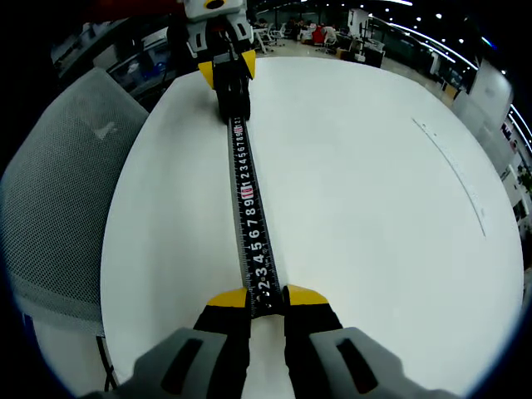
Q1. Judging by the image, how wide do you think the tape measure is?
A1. around 2.3cm

